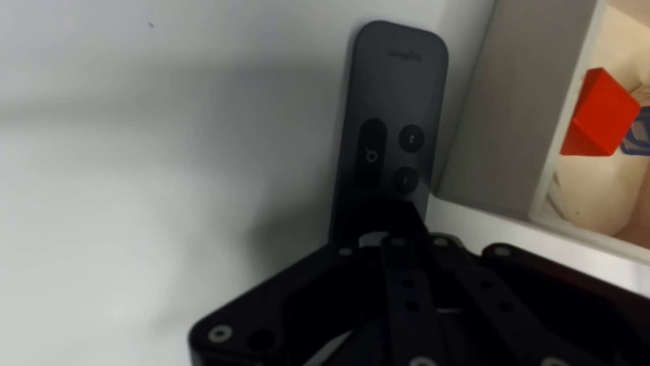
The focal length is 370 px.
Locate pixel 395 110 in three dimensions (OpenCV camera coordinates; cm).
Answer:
(3.2, -3.4, 17.1)

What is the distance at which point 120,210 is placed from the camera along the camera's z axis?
15.5 cm

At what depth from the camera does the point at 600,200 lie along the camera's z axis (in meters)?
0.210

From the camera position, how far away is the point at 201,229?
163mm

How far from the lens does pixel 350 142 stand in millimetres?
167

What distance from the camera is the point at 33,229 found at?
0.148 meters

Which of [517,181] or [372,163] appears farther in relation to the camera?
[372,163]

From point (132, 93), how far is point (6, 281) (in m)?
0.089

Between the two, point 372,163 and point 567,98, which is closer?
point 567,98

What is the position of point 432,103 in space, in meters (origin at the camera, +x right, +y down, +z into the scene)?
(0.049, -0.038, 0.175)

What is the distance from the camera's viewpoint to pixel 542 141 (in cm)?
13.2

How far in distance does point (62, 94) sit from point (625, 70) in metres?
0.276

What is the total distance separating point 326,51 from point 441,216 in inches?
3.88

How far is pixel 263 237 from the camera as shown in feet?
0.558

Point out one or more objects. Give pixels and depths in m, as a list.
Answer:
- dark grey remote [401, 91]: 0.171 m
- long oval button [370, 153]: 0.170 m

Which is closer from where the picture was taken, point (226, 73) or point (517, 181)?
point (517, 181)

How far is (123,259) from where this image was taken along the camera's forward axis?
157 mm

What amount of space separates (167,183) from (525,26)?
16.6cm
